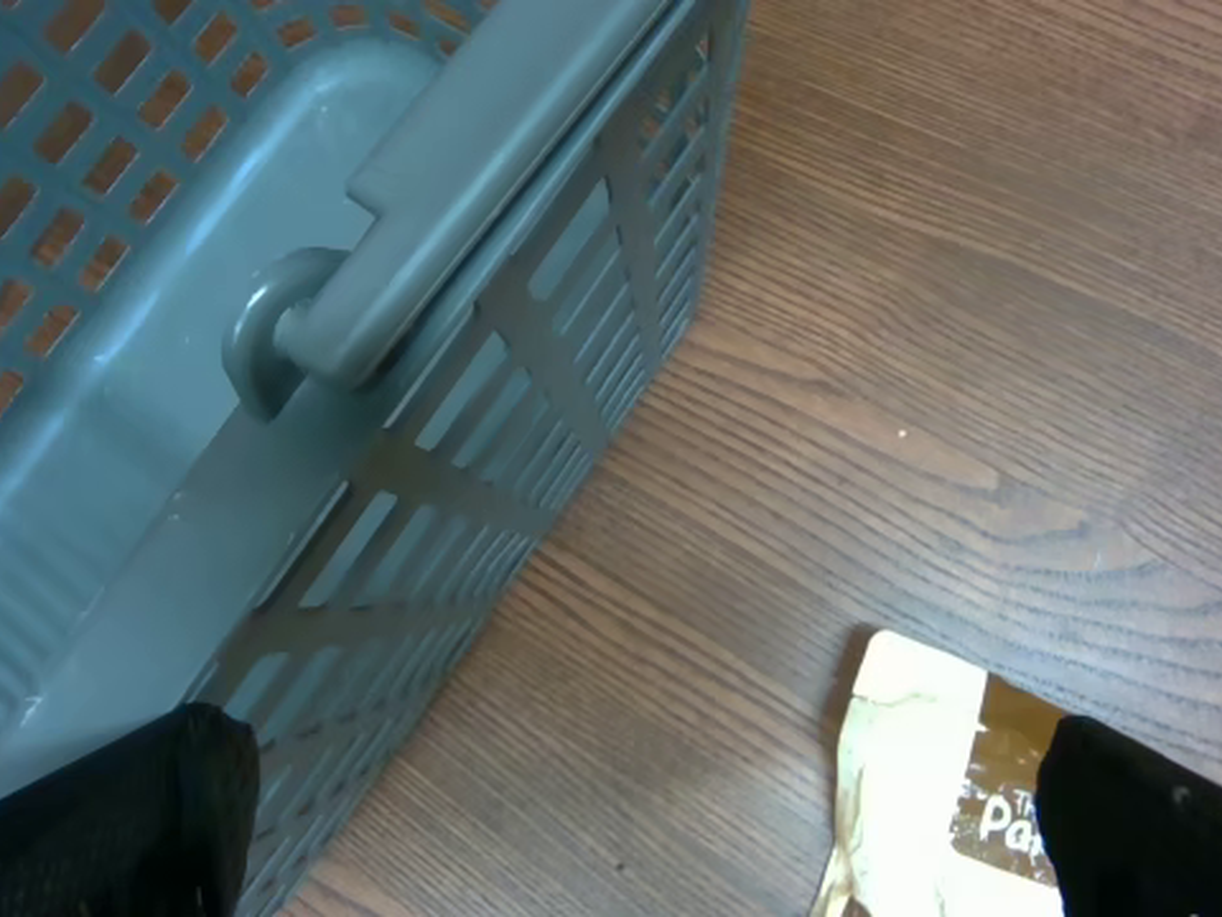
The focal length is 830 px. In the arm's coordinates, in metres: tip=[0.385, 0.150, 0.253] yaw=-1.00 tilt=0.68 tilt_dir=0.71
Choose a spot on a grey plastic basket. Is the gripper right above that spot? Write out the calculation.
Grey plastic basket: at (240, 156)
Where the gripper would land: (701, 675)
Offset right in the picture ≈ -0.215 m
Offset up in the picture ≈ 0.237 m
Picture right, in the arm's axes = (cos(yaw), sin(yaw)) = (cos(-1.00), sin(-1.00)) = (0.540, -0.841)
Picture up, in the arm's axes = (-sin(yaw), cos(yaw)) = (0.841, 0.540)
Move = offset right × picture right + offset up × picture up = -0.215 × (0.540, -0.841) + 0.237 × (0.841, 0.540) = (0.083, 0.309) m
New position = tip + move = (0.385, 0.150) + (0.083, 0.309) = (0.468, 0.459) m
Distance to move = √(0.083² + 0.309²) = 0.320 m
Lined up (within 0.02 m)? 0.320 ≥ 0.02, so no
